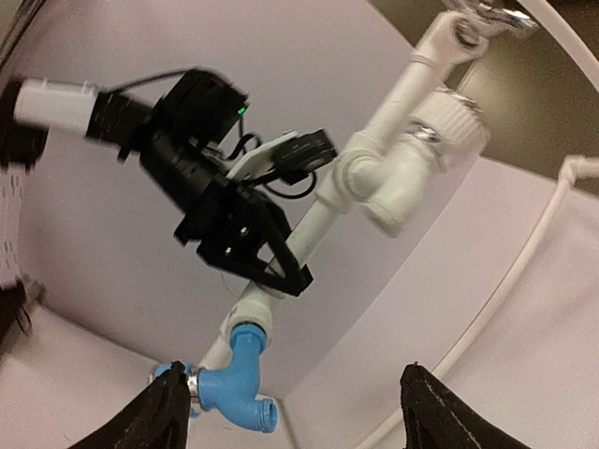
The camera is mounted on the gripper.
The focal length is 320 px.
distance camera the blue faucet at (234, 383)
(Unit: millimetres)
172mm.

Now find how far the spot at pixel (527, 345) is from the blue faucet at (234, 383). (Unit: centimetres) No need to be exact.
57cm.

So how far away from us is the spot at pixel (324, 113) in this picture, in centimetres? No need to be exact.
63cm.

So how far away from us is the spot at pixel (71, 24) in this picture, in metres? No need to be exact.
0.42m.

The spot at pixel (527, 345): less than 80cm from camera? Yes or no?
Yes.

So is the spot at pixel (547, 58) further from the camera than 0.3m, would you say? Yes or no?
Yes.

